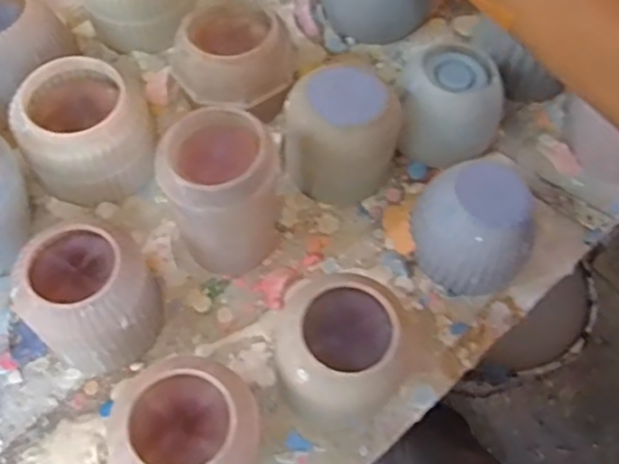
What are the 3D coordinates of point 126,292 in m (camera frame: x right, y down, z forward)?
(-0.104, 0.035, 0.371)

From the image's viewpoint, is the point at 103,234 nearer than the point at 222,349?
Yes

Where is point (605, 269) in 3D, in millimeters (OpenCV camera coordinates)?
(603, 76, 1337)

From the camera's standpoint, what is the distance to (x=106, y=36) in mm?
554

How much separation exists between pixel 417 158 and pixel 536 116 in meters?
0.110

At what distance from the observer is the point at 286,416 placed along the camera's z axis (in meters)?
0.412

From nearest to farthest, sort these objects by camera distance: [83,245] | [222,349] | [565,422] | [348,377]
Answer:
[348,377] → [83,245] → [222,349] → [565,422]

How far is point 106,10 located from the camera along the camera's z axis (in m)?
0.524

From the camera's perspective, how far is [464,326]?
44.6 cm

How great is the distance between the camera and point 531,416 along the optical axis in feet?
3.877

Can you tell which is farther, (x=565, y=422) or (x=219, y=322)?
(x=565, y=422)

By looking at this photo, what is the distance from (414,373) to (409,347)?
18mm

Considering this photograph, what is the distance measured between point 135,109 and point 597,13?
30.0 centimetres

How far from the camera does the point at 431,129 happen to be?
0.485m

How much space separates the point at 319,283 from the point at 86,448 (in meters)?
0.172

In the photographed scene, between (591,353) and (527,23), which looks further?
(591,353)

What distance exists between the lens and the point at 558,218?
0.490 m

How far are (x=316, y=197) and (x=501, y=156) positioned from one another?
0.500 ft

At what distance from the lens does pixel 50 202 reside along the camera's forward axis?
1.587 feet

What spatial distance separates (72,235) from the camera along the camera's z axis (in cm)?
38.4

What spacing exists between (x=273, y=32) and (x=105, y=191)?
16.8cm

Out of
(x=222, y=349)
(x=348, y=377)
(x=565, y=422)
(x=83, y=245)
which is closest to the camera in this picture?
(x=348, y=377)

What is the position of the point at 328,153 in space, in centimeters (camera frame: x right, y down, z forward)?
(1.3, -5.2, 44.0)
